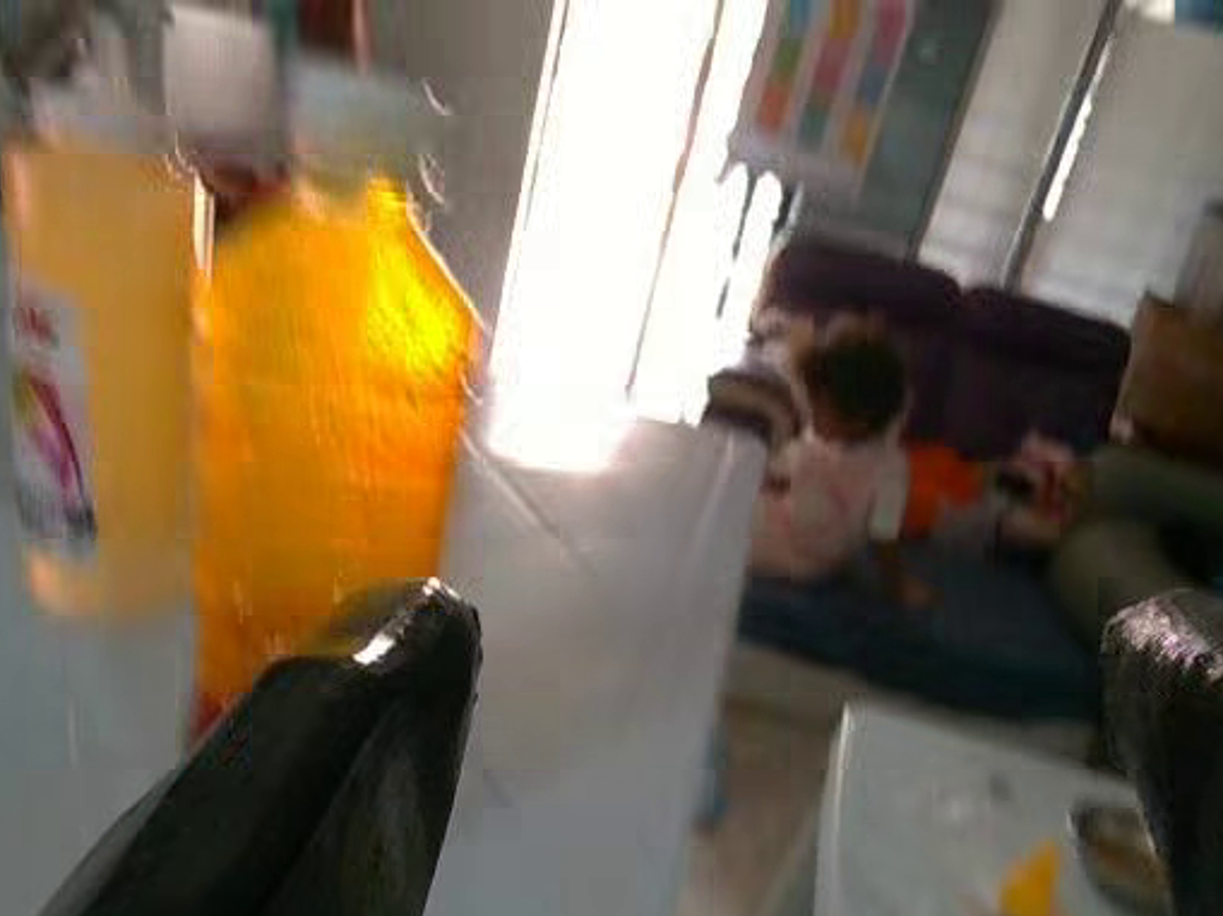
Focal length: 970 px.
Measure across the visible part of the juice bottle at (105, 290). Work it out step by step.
Actual size ≈ 16.2 cm
Edges: (98, 116), (119, 611)
Size in pixels = sqrt((119 - 98)^2 + (611 - 116)^2) = 495 px
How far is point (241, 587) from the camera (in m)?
0.254
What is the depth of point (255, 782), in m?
0.062
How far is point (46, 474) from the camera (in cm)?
32.2
